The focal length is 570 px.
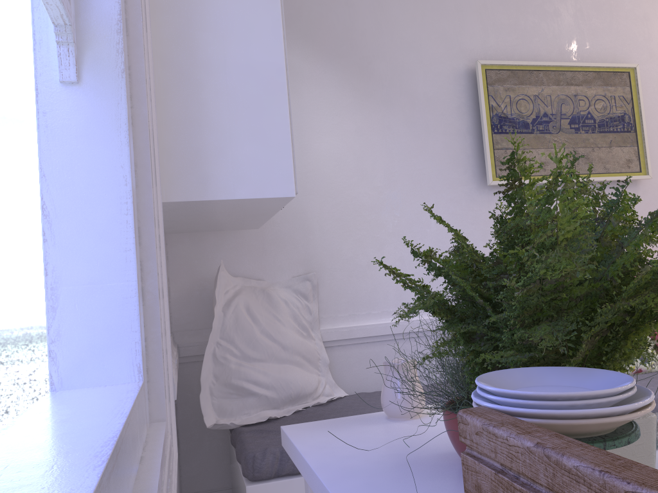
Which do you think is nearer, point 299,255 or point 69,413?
point 69,413

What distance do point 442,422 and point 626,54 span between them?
2.68m

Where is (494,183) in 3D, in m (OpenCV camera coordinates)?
(0.81, -0.31, 2.80)

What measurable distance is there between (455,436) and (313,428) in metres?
0.50

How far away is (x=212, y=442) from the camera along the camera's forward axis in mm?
2429

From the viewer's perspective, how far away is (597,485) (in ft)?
1.13

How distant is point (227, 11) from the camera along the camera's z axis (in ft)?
5.36

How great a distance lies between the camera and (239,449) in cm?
188

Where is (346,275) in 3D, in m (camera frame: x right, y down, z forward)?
(0.08, 0.14, 2.64)

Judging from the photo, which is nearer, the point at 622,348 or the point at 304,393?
the point at 622,348

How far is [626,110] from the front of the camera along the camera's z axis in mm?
3035

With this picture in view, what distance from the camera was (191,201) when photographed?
157cm

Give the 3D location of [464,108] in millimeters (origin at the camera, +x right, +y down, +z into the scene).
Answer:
(680, -693, 2865)

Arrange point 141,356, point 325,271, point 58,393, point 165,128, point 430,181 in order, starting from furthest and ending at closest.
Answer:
1. point 430,181
2. point 325,271
3. point 165,128
4. point 141,356
5. point 58,393

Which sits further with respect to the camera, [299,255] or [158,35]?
[299,255]

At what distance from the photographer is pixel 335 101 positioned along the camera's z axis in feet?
8.85

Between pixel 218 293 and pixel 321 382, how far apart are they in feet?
1.94

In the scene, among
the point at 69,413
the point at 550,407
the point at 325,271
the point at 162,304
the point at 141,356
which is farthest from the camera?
the point at 325,271

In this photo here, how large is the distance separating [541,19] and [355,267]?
169 cm

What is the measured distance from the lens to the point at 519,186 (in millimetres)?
696

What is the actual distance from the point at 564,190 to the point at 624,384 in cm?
19

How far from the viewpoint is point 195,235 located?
2.49 meters

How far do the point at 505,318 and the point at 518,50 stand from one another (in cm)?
265
